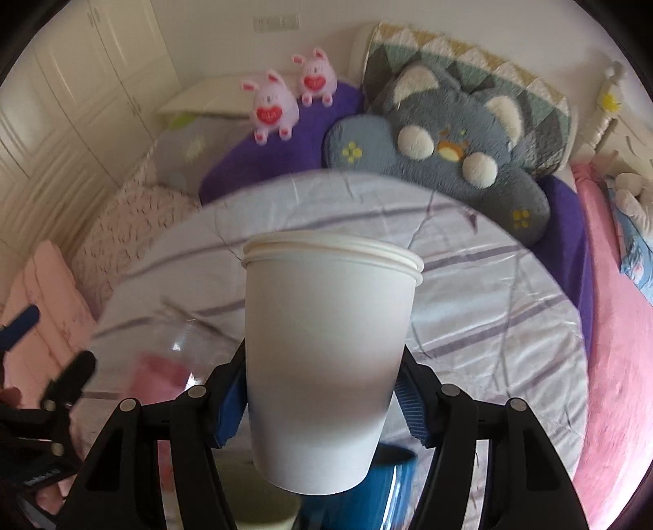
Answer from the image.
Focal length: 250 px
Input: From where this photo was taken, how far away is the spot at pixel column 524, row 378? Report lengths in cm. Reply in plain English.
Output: 15.0 cm, roughly.
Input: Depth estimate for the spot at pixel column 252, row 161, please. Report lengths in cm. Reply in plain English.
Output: Looks like 47.8 cm.
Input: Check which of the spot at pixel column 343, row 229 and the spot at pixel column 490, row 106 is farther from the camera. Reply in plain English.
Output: That would be the spot at pixel column 490, row 106.
